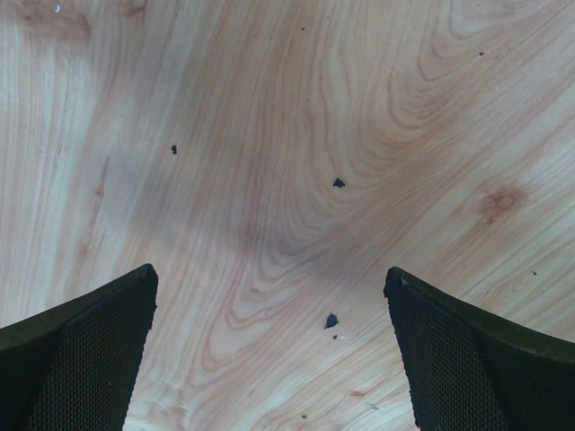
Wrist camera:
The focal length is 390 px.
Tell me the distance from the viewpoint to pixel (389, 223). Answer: About 6.0 inches from the camera.
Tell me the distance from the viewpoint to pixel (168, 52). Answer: About 5.0 inches from the camera.
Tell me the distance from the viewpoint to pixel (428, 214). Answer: About 5.8 inches from the camera.
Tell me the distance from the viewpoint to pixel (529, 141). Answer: About 5.1 inches from the camera.
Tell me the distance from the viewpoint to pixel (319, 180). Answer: About 5.7 inches from the camera.
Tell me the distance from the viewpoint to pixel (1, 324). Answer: About 8.8 inches from the camera.
